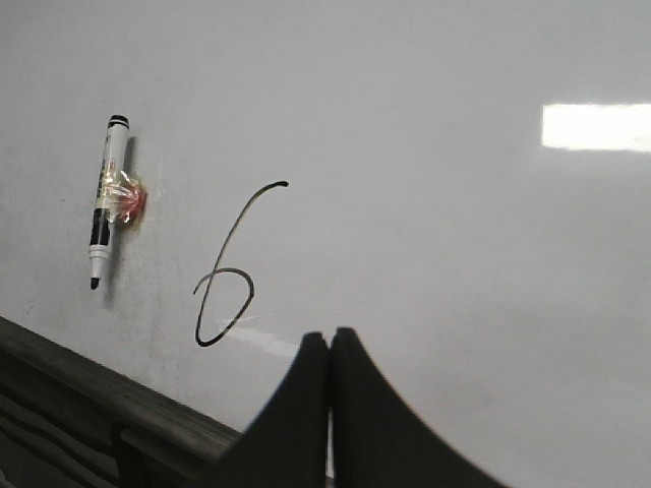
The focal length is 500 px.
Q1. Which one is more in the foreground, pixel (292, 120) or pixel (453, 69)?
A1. pixel (453, 69)

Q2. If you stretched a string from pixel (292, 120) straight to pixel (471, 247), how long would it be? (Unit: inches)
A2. 6.1 in

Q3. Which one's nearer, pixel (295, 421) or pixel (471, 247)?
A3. pixel (295, 421)

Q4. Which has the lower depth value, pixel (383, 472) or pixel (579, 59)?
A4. pixel (383, 472)

